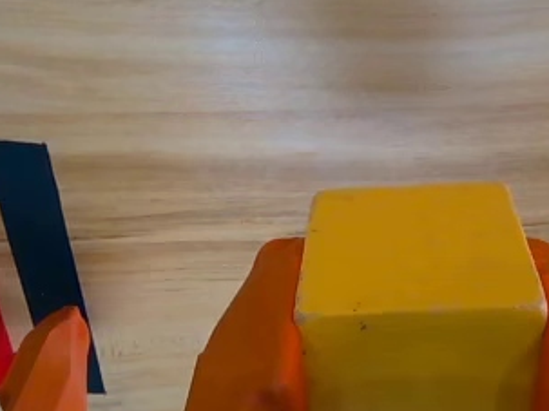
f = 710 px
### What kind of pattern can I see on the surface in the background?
It has a streaky, light brown wood grain running from side to side.

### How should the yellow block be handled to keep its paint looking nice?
Hold it gently and set it down softly so its edges and corners don't get chipped.

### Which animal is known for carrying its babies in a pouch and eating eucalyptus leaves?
The koala carries its babies in a pouch and eats eucalyptus leaves.

### What's the as-the-crow-flies distance from the spot at (439, 265) to the yellow cube at (421, 276) in millimetres? Leave out the unit.
4

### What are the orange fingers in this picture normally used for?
They are used for gripping and holding objects.

### camera to the spot at (136, 73) longer than camera to the yellow cube at (421, 276)? (Y/N)
Y

